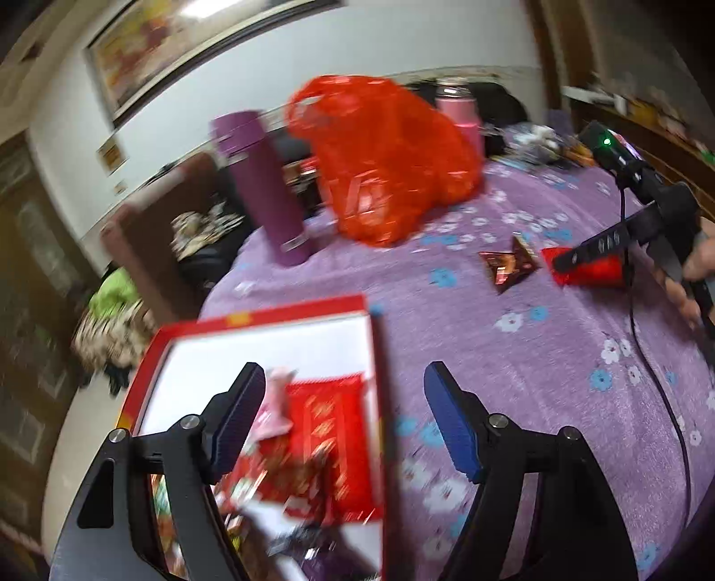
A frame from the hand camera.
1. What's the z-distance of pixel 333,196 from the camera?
38.0 cm
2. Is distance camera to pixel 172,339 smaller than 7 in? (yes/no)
No
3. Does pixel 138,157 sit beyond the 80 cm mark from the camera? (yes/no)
Yes
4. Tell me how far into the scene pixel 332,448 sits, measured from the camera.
16.0 cm
